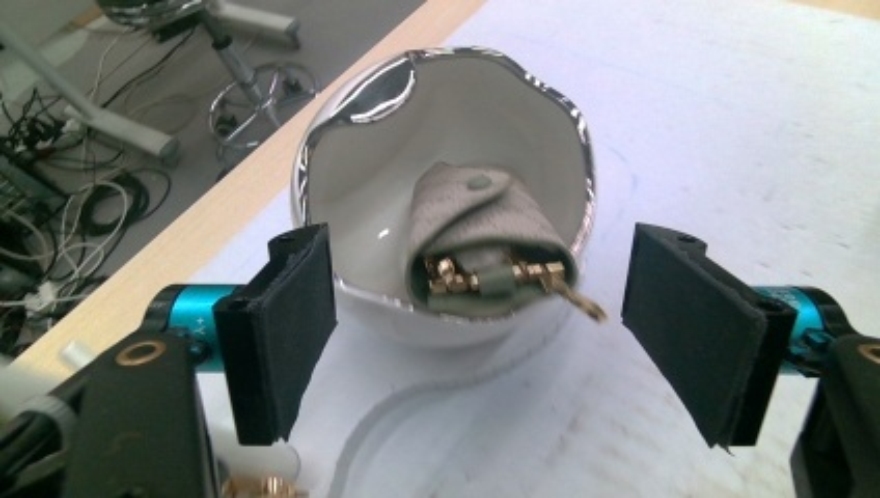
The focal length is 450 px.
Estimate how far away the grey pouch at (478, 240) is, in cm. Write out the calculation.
Real size ~ 5.5 cm
Endpoints: (409, 237), (562, 244)
Size in the image = sqrt((562 - 409)**2 + (244 - 237)**2) = 153 px
Distance = focal length * real size / size in the image = 450 * 5.5 / 153 = 16.2 cm
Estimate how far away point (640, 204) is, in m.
0.27
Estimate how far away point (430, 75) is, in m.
0.21
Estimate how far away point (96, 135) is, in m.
1.46
